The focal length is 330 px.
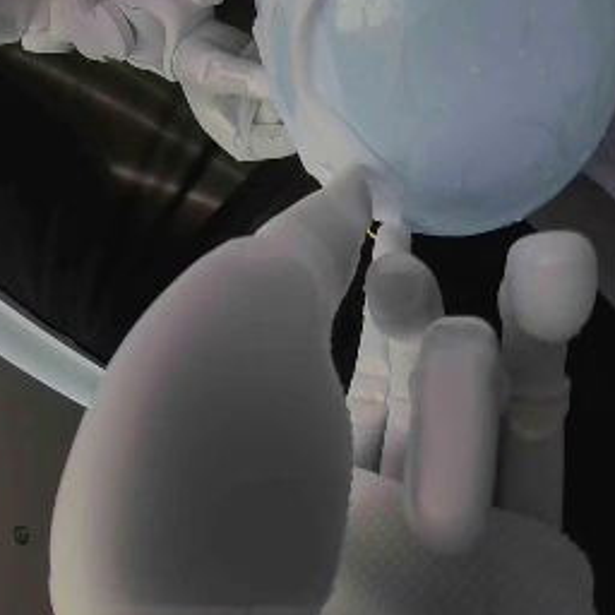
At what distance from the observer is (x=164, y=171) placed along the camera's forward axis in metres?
1.069

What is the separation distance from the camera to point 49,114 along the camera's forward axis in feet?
2.705

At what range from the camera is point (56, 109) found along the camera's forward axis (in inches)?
32.50

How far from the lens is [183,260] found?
4.230 ft

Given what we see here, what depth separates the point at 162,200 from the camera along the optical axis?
1.126 metres

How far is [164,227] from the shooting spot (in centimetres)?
119.3

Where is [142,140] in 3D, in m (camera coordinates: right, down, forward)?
(-0.560, -0.458, 0.979)

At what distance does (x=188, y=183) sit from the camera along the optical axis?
1.124 m

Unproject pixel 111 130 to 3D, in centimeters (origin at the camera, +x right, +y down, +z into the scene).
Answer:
(-65.7, -47.8, 92.6)

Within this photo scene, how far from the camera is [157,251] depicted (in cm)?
124.0

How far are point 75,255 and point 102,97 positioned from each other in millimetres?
539

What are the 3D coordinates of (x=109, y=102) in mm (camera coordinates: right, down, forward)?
(-645, -539, 874)

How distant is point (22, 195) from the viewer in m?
0.930
